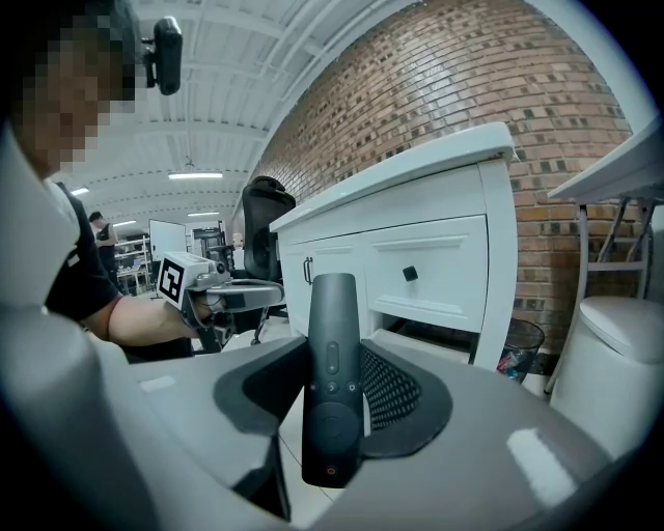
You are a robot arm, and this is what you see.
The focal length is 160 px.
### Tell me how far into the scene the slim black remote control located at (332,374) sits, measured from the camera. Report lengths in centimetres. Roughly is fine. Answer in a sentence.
The z-distance from the camera to the slim black remote control located at (332,374) is 9 cm.

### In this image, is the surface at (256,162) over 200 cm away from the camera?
Yes

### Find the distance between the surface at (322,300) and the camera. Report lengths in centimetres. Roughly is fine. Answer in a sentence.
The surface at (322,300) lies at roughly 11 cm from the camera.

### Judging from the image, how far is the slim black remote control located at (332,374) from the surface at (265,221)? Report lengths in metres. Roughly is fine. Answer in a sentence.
In the real scene, the slim black remote control located at (332,374) and the surface at (265,221) are separated by 1.09 m, point to point.

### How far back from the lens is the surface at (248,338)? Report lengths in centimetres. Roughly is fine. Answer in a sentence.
The z-distance from the camera to the surface at (248,338) is 106 cm.

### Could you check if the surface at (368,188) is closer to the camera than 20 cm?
No

